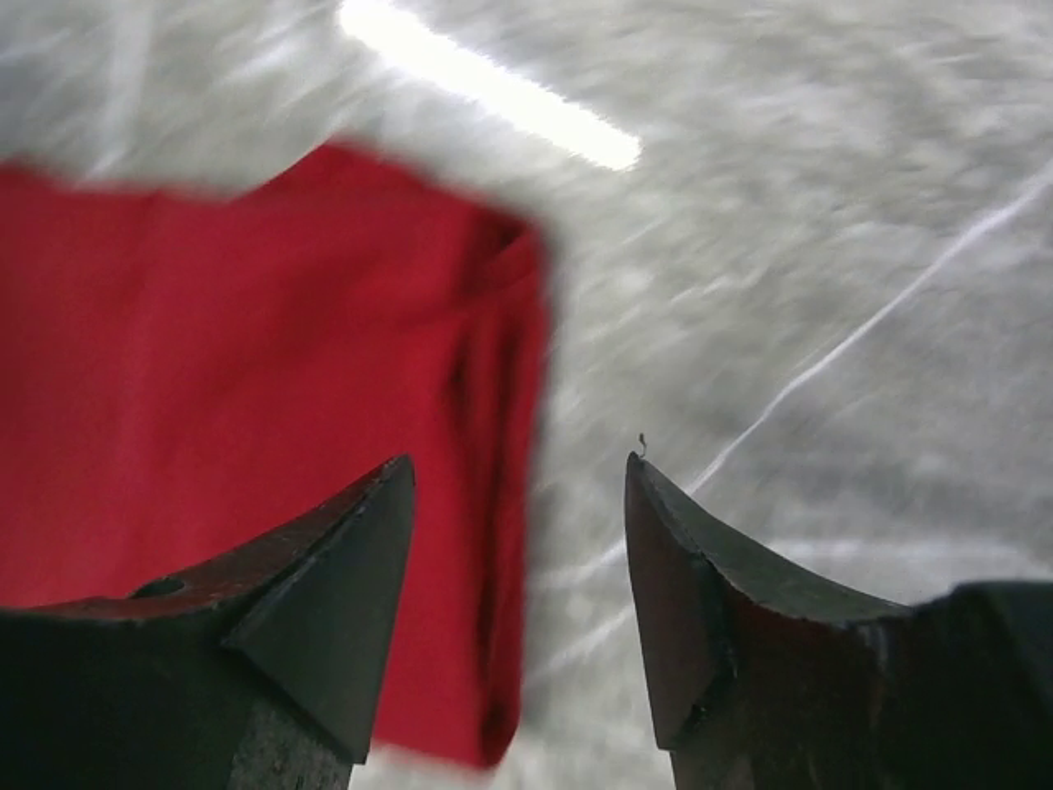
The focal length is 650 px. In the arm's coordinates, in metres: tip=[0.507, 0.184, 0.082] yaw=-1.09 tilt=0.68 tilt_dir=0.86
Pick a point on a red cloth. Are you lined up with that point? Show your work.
Red cloth: at (214, 361)
Where the gripper would land if lowered vertically: (582, 401)
Error right in the image ≈ -0.115 m
Error up in the image ≈ 0.013 m
Image right, in the arm's axes = (cos(yaw), sin(yaw)) = (cos(-1.09), sin(-1.09)) = (0.462, -0.887)
Image up, in the arm's axes = (-sin(yaw), cos(yaw)) = (0.887, 0.462)
Move = error right × image right + error up × image up = -0.115 × (0.462, -0.887) + 0.013 × (0.887, 0.462) = (-0.042, 0.108) m
Target = tip + move = (0.507, 0.184) + (-0.042, 0.108) = (0.465, 0.292) m
Distance to move = √((-0.042)² + 0.108²) = 0.116 m
Lined up (within 0.02 m)? 0.116 ≥ 0.02, so no
